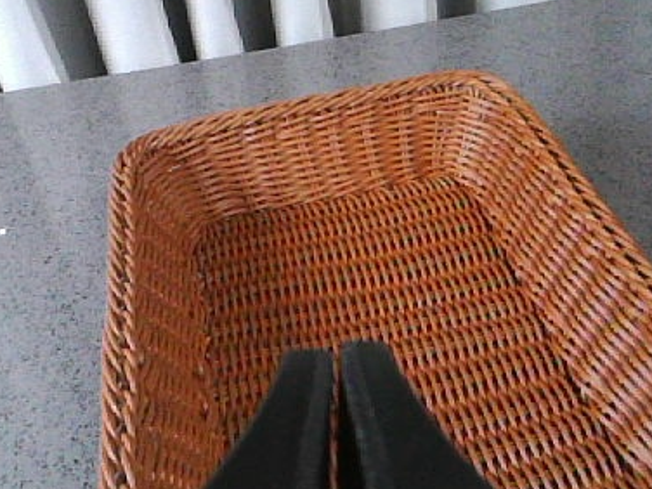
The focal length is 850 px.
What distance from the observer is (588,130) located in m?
0.570

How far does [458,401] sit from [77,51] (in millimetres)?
474

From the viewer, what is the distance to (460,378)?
1.324 feet

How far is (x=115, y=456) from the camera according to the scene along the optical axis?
32.7cm

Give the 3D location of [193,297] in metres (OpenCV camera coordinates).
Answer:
(-0.070, 0.028, 0.456)

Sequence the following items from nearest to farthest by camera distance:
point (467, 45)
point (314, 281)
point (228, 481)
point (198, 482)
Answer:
point (228, 481) → point (198, 482) → point (314, 281) → point (467, 45)

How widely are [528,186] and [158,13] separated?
1.222 ft

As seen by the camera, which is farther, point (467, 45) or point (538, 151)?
point (467, 45)

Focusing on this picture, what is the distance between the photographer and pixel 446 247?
473 millimetres

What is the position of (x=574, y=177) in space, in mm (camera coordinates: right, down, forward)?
(126, -34, 425)

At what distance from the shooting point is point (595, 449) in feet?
1.201

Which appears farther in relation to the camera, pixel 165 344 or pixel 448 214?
pixel 448 214

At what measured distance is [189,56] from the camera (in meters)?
0.723

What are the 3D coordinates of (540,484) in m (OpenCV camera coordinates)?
(0.088, 0.098, 0.357)

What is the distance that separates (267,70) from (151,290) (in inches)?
12.26

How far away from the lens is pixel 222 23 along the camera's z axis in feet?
2.265

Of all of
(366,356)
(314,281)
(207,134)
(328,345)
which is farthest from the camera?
(207,134)

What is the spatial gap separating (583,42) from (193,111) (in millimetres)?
313

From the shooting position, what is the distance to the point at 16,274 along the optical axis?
0.518 meters

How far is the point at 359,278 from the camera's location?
0.463 meters

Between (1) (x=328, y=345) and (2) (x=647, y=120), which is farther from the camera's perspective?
(2) (x=647, y=120)

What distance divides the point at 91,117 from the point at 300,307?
291 mm

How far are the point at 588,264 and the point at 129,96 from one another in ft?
1.344
